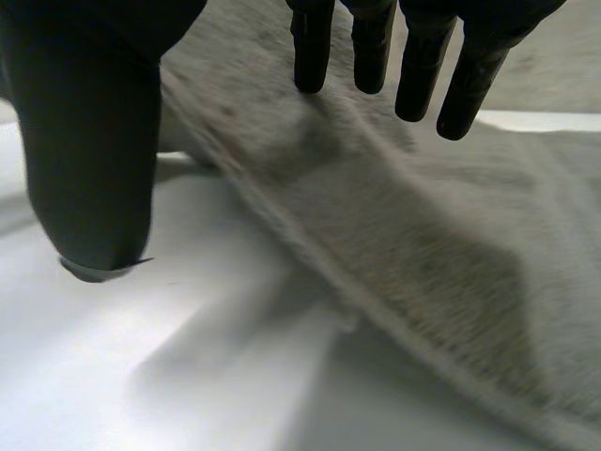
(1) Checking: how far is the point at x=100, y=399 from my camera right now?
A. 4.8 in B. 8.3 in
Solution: A. 4.8 in
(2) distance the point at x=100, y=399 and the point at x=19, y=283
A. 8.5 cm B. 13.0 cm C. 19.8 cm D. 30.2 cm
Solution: A. 8.5 cm
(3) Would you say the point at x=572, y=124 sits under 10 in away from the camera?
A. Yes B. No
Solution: B. No
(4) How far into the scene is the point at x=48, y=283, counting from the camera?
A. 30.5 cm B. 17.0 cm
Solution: B. 17.0 cm
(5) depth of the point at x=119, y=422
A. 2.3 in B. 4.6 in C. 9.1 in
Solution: B. 4.6 in
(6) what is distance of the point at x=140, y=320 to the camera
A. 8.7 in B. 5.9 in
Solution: B. 5.9 in
